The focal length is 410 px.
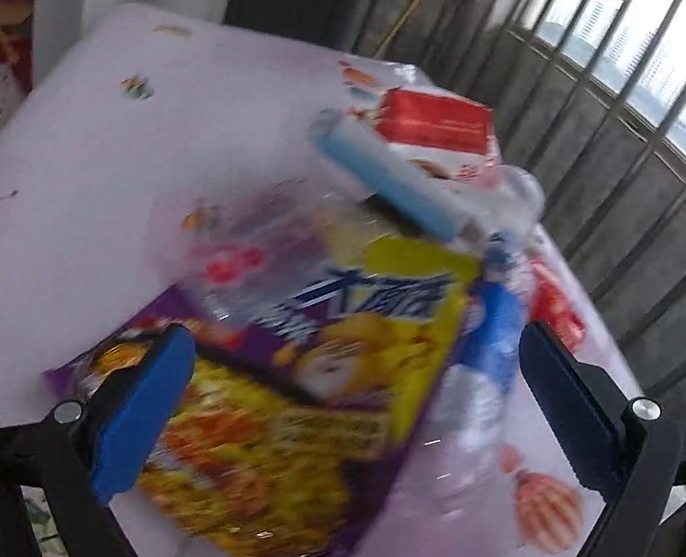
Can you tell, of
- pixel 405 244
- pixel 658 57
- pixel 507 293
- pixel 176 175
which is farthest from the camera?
pixel 658 57

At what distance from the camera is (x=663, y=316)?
0.784 meters

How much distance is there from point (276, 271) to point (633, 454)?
8.77 inches

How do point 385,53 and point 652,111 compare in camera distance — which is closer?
point 652,111

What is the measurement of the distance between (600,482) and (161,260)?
261 mm

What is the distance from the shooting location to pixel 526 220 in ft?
1.041

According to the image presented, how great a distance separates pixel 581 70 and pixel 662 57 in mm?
295

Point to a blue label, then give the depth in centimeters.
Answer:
(484,358), 20.0 centimeters

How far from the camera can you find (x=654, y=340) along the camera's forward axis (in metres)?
0.805

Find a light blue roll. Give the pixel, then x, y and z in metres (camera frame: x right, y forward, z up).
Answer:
[390, 177], at (0.033, 0.278, 0.070)

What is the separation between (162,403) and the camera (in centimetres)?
9.0

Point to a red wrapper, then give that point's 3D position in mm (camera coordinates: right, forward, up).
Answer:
[558, 311], at (177, 309, -32)

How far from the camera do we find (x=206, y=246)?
27.4 cm

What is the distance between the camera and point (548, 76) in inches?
41.72

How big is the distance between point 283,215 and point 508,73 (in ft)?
4.297

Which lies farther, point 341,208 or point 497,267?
point 341,208

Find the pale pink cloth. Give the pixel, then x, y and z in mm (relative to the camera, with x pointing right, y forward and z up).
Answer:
(88, 163), at (-207, 278, 85)

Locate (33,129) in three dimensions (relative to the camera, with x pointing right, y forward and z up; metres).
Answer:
(-0.280, 0.273, 0.120)

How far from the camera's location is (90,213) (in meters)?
0.252

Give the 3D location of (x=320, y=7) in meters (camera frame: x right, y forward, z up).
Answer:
(-0.063, 0.861, 0.668)

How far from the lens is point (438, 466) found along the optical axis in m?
0.167
